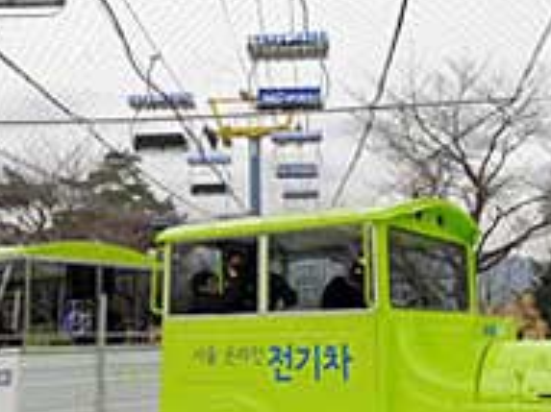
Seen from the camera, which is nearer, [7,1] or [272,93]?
[7,1]

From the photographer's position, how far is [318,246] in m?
4.80

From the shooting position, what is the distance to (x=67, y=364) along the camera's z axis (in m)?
6.84

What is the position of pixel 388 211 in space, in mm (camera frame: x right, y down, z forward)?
(699, 57, 4642)

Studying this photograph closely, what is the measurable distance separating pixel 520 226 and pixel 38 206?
672 inches

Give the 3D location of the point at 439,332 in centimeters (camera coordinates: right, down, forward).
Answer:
(109, 87, 482)

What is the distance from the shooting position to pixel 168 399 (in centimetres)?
504

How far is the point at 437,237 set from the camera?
5133 millimetres

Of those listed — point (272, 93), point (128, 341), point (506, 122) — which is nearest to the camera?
point (128, 341)

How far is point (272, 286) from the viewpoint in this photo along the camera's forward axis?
487cm

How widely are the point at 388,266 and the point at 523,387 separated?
3.49ft

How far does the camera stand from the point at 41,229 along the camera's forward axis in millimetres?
24802

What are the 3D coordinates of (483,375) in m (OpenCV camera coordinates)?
(1.26, 1.06, 4.41)

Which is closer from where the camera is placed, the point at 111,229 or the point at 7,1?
the point at 7,1

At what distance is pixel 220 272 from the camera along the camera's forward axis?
5.06 meters

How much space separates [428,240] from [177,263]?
1.80m

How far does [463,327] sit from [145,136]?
1112 centimetres

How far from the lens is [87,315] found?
730cm

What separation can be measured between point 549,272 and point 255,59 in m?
16.2

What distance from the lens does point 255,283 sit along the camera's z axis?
16.1 ft

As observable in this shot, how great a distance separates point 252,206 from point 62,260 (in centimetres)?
1316

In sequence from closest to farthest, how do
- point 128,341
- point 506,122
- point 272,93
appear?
point 128,341
point 272,93
point 506,122
